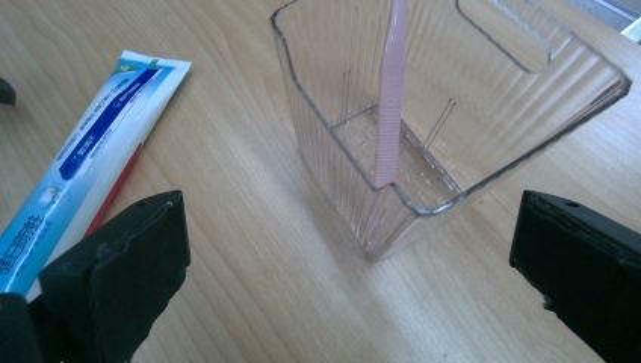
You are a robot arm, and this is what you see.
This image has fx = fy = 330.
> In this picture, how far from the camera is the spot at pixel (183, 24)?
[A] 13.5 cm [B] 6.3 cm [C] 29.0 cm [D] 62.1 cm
C
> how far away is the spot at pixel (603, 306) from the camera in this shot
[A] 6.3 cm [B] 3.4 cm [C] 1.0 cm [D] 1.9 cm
A
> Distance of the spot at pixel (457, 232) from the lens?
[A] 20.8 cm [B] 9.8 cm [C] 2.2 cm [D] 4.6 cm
A
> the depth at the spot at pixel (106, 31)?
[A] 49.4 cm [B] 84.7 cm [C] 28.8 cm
C
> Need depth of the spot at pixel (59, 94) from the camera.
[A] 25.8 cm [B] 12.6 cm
A
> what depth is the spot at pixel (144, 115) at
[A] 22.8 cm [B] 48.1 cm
A
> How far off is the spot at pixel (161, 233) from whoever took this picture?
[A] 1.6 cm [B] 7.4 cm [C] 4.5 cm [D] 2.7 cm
B
